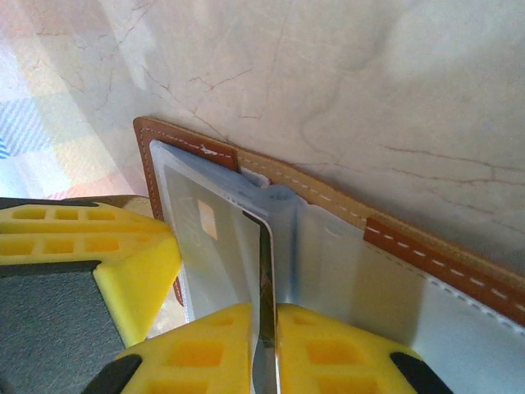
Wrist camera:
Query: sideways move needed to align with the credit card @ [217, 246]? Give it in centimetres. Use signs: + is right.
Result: -1.5
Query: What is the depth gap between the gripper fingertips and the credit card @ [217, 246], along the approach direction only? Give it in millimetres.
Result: 17
